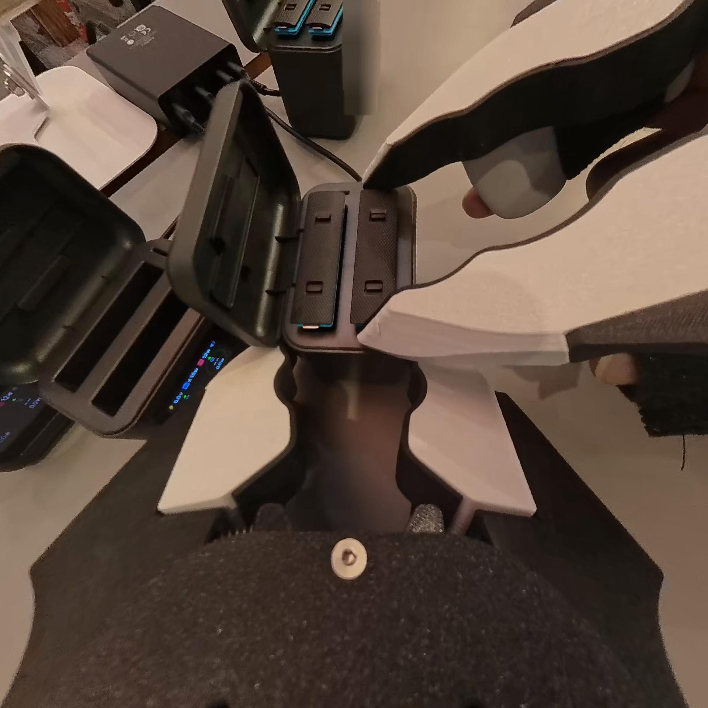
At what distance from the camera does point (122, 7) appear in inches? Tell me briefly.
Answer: 65.0 in from the camera.
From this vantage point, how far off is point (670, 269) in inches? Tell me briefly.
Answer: Close to 1.9 in.
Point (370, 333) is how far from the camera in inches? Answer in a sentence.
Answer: The camera is 3.4 in from point (370, 333).
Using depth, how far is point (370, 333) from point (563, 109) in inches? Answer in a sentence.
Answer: They're about 3.1 in apart.
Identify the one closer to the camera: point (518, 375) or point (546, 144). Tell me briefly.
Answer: point (546, 144)
